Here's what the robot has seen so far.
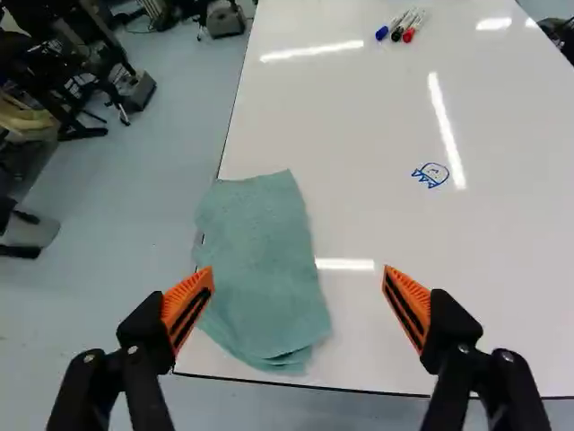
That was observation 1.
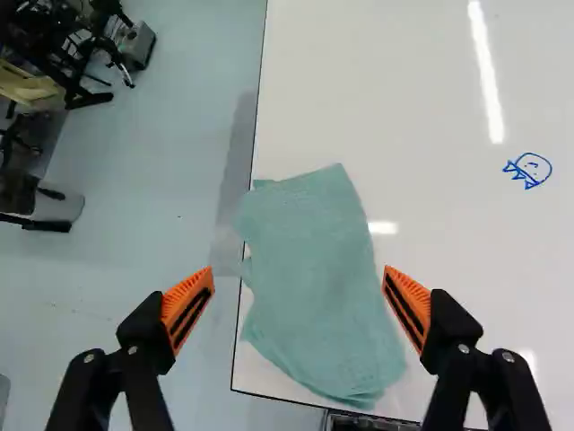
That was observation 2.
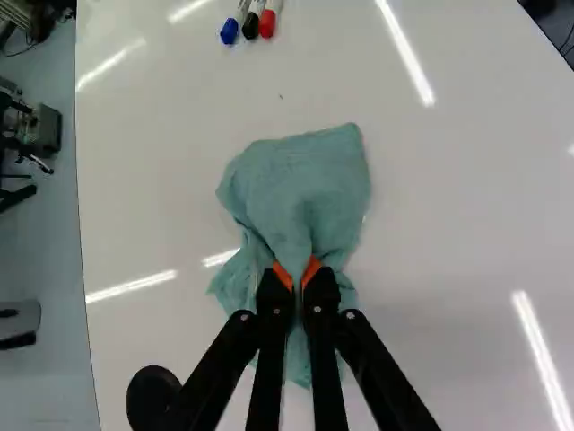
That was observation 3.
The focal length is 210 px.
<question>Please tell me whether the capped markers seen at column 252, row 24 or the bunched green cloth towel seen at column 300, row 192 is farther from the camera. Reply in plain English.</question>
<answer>I'd go with the capped markers.</answer>
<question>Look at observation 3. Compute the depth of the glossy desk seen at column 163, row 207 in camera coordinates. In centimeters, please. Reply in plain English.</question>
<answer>That's 27.7 cm.</answer>
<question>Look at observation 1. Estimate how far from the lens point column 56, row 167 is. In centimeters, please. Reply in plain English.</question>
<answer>I'd say 181.5 cm.</answer>
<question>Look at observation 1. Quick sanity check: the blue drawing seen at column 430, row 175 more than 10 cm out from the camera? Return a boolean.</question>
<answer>true</answer>
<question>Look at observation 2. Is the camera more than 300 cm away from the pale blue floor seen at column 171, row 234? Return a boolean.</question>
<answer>false</answer>
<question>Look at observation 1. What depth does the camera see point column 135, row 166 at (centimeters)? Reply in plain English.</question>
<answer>It's roughly 161.2 cm from the lens.</answer>
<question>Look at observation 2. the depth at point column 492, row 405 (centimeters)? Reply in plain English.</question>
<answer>About 9.6 cm from the camera.</answer>
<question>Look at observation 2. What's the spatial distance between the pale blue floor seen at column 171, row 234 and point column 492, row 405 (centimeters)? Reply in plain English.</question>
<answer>It's about 144.3 cm.</answer>
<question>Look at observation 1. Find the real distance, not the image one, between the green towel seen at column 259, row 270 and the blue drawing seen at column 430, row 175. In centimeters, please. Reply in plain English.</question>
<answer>Best guess: 26.1 cm.</answer>
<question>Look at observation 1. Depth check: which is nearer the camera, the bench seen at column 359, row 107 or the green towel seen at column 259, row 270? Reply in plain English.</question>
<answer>The green towel sits closer.</answer>
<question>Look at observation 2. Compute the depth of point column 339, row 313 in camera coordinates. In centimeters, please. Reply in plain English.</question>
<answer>Estimated at 22.6 cm.</answer>
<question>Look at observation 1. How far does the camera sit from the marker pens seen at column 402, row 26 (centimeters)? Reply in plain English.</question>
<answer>42.6 cm from the camera.</answer>
